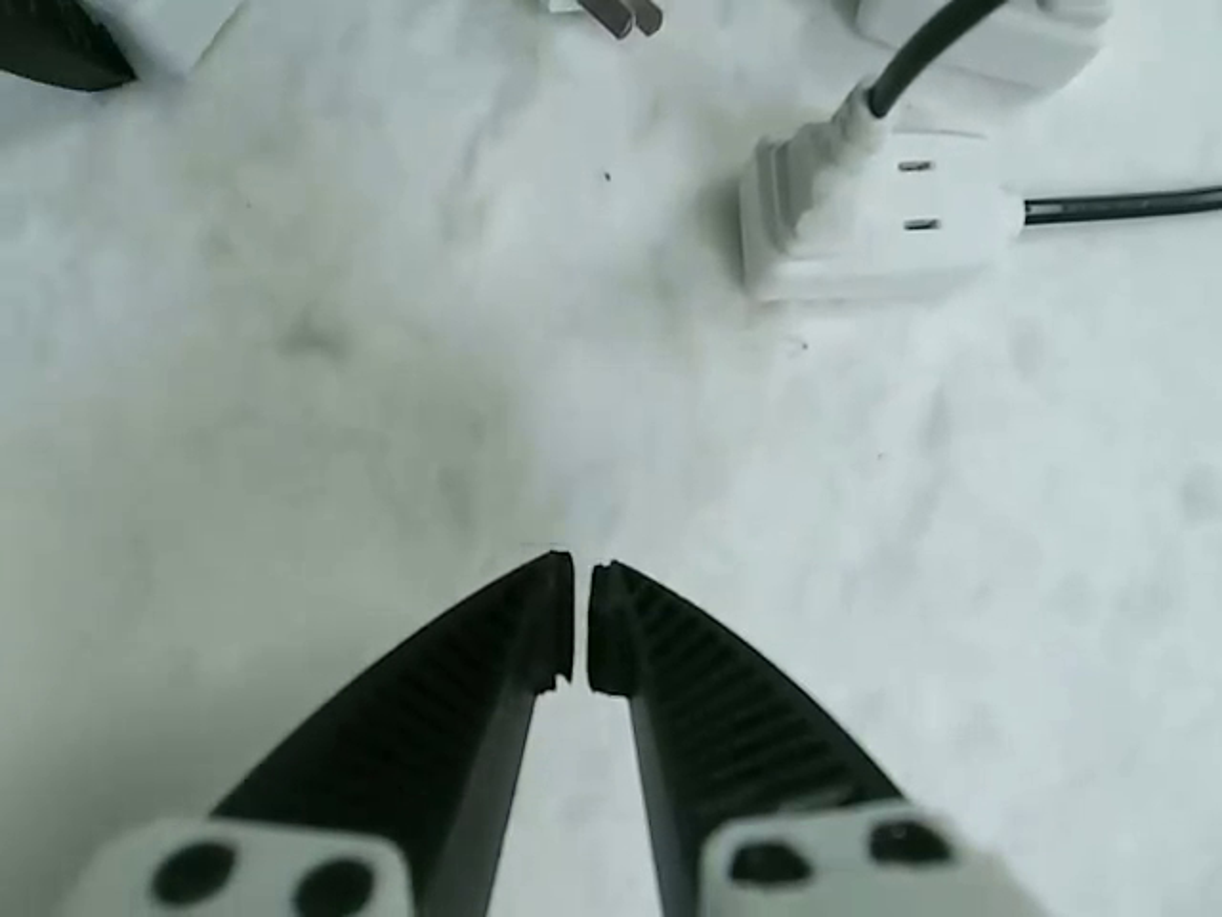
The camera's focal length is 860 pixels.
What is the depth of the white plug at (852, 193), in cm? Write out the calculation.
Actual span ≈ 5.3 cm
Edge pixels: (741, 196), (1002, 190)
Apparent span = √((1002 - 741)² + (196 - 190)²) = 261 px
Distance from the camera = focal length × actual span / apparent span = 860 × 5.3 / 261 = 17.5 cm
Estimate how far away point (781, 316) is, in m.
0.182
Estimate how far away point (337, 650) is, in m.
0.175
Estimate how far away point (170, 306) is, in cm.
18.7
